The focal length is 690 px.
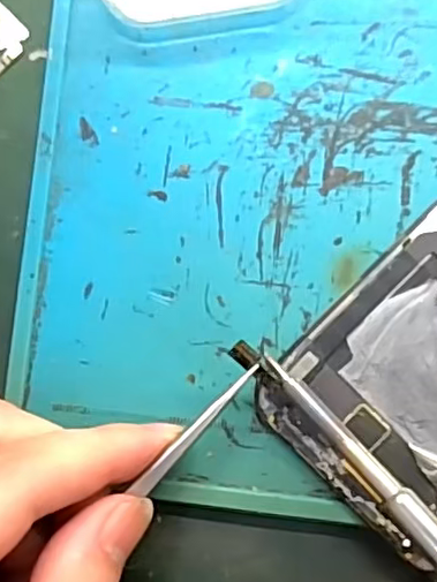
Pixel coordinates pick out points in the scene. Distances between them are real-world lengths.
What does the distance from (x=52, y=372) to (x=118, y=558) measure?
5.6 cm

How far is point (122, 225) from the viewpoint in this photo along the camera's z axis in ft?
0.637

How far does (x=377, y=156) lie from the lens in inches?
7.41

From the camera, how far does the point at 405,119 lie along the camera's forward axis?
18.9 cm

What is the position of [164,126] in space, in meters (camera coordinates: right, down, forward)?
(-0.015, -0.047, 0.197)

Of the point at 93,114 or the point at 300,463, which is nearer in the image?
the point at 300,463

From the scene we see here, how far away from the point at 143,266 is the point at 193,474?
0.192 ft

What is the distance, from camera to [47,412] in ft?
0.618

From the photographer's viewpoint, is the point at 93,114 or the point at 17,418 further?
the point at 93,114

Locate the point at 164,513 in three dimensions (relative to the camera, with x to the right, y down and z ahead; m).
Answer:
(-0.015, 0.061, 0.184)

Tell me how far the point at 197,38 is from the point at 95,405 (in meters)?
0.108

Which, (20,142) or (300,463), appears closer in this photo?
(300,463)

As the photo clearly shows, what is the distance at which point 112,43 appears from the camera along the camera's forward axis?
20.1 centimetres

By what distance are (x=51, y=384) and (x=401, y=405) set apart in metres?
0.095

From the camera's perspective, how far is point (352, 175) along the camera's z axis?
0.188 meters

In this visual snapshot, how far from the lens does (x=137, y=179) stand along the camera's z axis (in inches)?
7.69

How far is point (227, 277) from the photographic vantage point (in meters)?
0.189

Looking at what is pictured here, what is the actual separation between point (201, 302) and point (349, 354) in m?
0.042

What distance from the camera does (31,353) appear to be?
7.54 inches

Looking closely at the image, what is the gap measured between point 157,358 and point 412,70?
10.5 centimetres

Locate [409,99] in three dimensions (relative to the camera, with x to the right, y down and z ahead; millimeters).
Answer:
(52, -52, 189)
